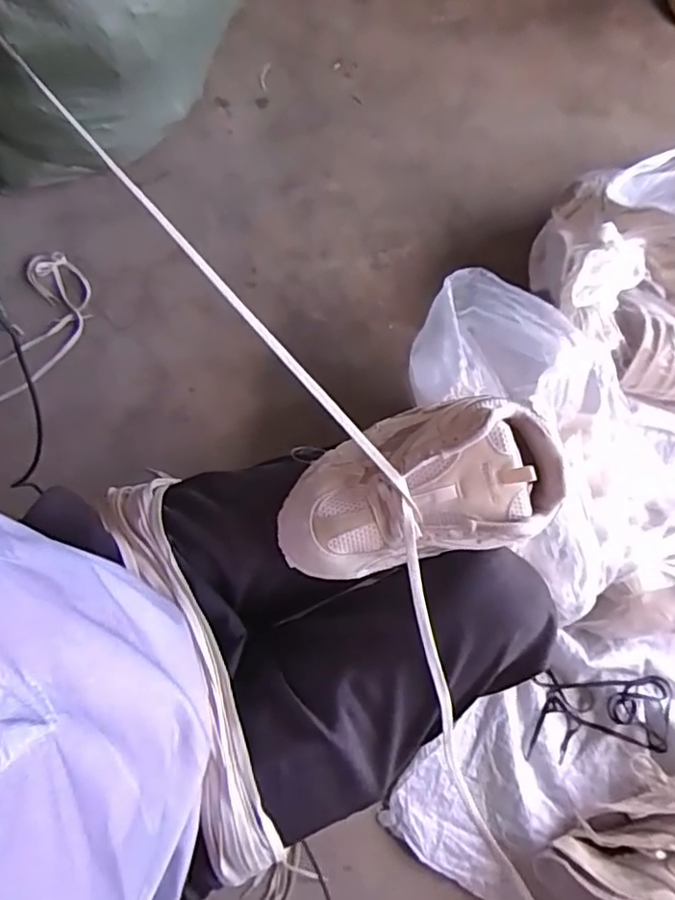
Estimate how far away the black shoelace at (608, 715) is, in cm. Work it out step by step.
Endpoints: (538, 715), (669, 721)
Physical size ≈ 20.1 cm
Size in the image = √((669 - 538)² + (721 - 715)²) = 131 px
Focal length ≈ 610 px
Depth = focal length · physical size / size in the image = 610 · 20.1 / 131 = 93.6 cm
